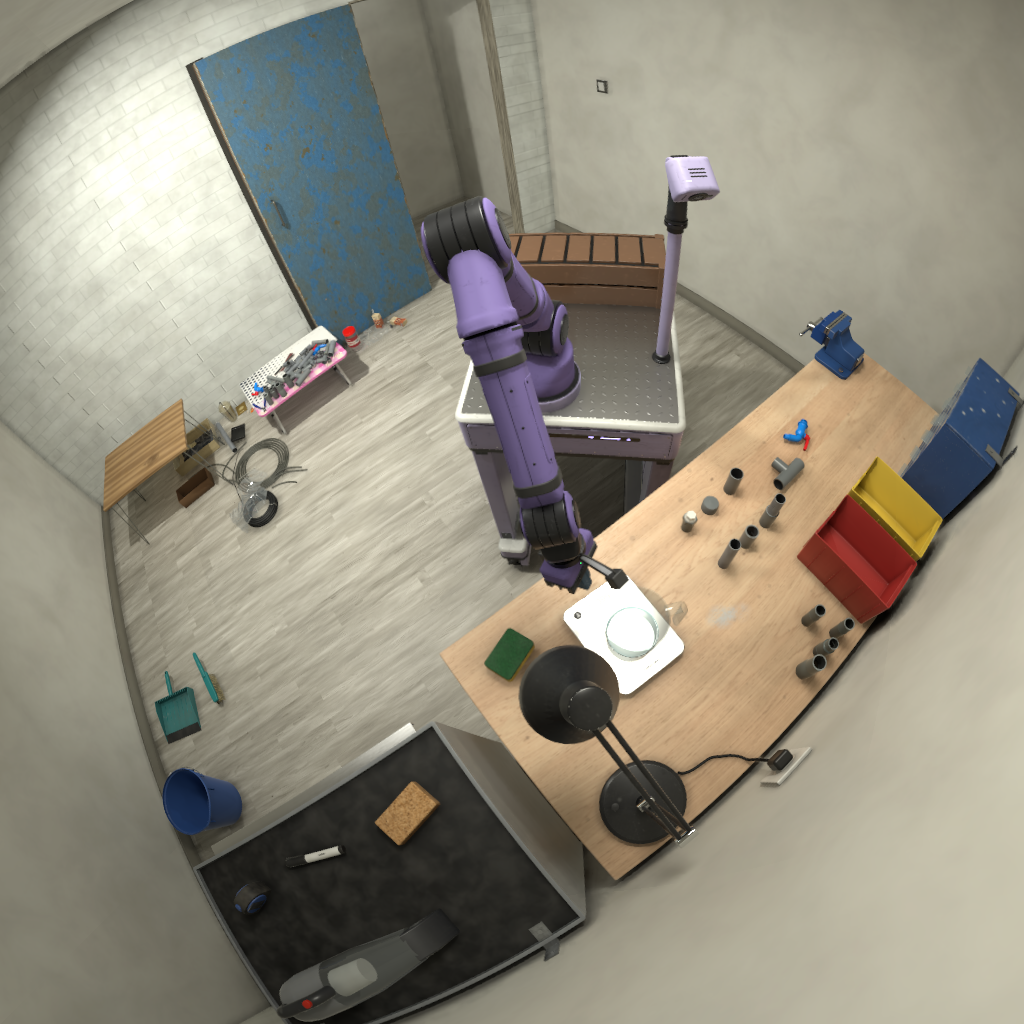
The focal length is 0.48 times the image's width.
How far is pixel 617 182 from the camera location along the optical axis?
2.532 meters

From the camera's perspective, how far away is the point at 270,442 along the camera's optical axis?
257.7 cm

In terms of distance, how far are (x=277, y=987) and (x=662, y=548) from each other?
128.8 cm

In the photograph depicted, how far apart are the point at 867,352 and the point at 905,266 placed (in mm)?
526

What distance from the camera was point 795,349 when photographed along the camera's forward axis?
227.2cm

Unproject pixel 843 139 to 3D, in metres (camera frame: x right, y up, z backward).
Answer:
(1.361, 1.529, -1.261)

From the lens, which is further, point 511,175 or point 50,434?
point 511,175

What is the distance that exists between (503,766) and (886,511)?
1215mm

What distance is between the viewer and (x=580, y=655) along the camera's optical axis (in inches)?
23.64

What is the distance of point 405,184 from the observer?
3.485 meters

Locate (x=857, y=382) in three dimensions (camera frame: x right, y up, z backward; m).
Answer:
(1.077, 0.404, -1.226)

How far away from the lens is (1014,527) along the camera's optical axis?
46.9cm

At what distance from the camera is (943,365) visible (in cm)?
150.8

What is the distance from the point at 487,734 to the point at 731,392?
2.019 meters

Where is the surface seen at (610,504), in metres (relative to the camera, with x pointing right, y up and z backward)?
(0.430, 0.033, -2.108)

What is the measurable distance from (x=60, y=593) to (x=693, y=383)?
136.45 inches

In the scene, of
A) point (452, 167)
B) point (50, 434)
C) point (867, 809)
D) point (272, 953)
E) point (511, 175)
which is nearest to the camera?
point (867, 809)

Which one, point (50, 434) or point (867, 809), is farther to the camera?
point (50, 434)

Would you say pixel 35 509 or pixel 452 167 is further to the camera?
pixel 452 167

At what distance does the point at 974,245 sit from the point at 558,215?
9.383ft

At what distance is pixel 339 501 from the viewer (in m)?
2.307

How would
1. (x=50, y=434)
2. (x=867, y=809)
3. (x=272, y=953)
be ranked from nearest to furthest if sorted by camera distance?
(x=867, y=809) → (x=272, y=953) → (x=50, y=434)

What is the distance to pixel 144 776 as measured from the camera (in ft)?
5.067
